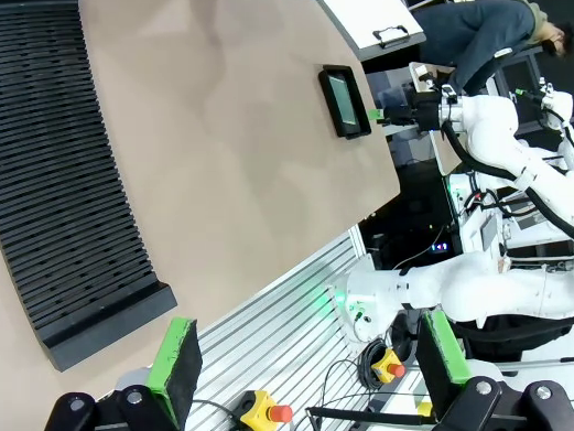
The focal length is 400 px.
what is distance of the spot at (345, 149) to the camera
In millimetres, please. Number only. 956
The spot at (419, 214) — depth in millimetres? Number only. 2194
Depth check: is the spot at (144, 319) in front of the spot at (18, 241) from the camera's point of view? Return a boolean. false
